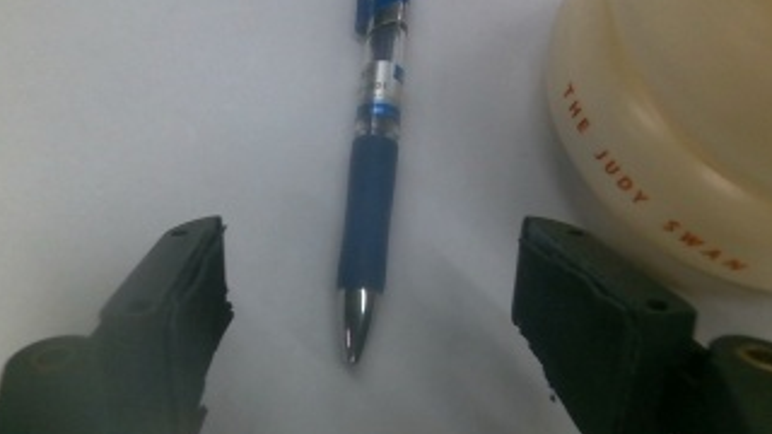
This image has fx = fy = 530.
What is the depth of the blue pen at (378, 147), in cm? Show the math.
Actual span ≈ 1.1 cm
Endpoints: (352, 146), (396, 149)
Span in the image = √((396 - 352)² + (149 - 146)²) = 44 px
Depth = focal length × actual span / span in the image = 530 × 1.1 / 44 = 13.2 cm
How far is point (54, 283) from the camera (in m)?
0.130
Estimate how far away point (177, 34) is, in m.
0.153
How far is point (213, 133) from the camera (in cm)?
14.2
